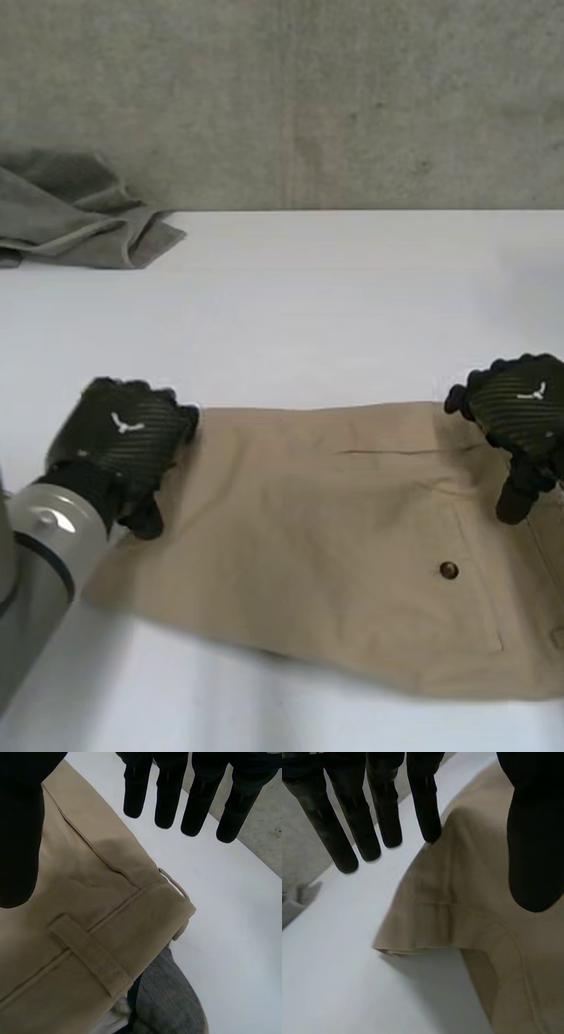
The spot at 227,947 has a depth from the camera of 26.9 cm.
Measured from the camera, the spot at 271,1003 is 24.5 cm away.
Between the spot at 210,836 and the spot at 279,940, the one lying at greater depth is the spot at 210,836.
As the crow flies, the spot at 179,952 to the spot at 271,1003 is 11.7 cm.
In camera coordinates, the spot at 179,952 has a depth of 22.3 cm.
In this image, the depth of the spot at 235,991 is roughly 22.9 cm.
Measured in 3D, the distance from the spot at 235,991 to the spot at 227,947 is 5.3 cm.
